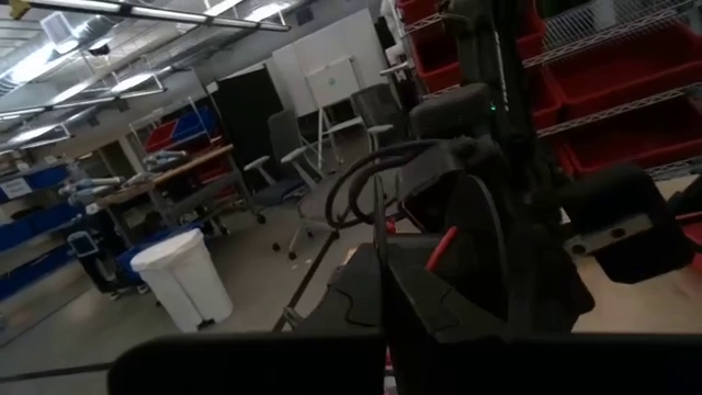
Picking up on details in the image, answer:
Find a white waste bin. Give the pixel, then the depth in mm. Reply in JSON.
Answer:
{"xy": [193, 279], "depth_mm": 2269}

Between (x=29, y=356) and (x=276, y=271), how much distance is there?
91.05 inches

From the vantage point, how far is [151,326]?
106.00 inches

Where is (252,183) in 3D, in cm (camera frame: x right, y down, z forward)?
(-101.3, -16.9, 358.1)

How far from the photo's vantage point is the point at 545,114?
5.161 feet

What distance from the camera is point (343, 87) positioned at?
4.52 m

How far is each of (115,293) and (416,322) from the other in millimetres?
4294

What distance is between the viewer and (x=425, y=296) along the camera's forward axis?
7.1cm

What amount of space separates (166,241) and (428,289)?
8.661ft

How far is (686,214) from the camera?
439 mm

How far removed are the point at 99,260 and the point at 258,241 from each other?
1442 mm

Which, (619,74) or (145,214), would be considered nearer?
(619,74)

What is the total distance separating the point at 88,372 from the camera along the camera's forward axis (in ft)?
7.83

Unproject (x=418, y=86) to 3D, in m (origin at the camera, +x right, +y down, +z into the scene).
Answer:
(0.319, -0.560, 1.735)

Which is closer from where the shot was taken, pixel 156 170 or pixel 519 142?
pixel 519 142

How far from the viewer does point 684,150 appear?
4.795 feet

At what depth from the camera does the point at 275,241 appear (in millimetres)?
3437

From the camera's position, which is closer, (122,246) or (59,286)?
(122,246)
